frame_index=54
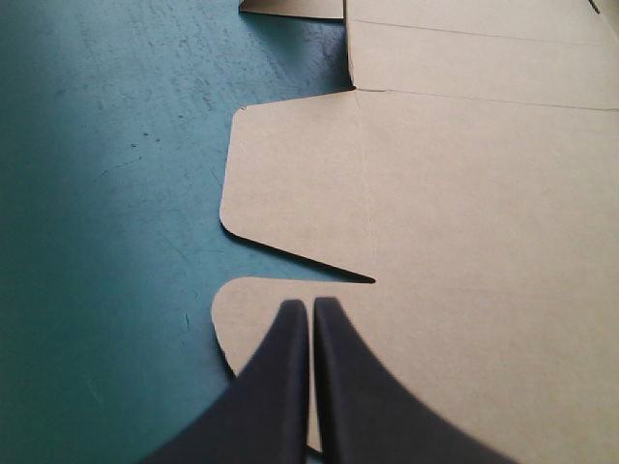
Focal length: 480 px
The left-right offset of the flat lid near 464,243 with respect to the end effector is 10.6cm to the right.
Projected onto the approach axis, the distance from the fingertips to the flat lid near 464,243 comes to 18.7cm.
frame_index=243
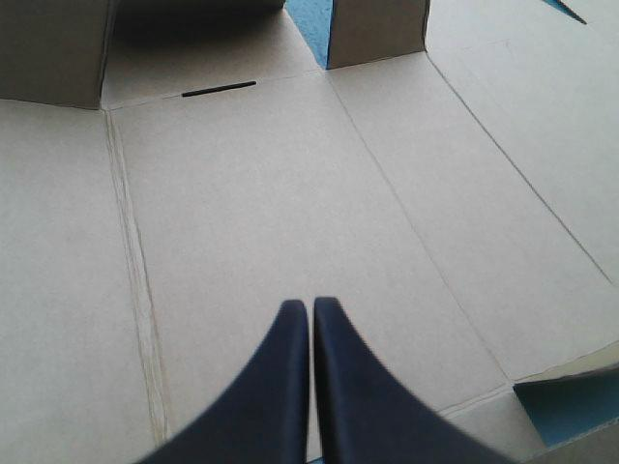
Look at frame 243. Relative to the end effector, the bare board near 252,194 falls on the left.
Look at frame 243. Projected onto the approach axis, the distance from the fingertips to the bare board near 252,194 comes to 20.9cm.
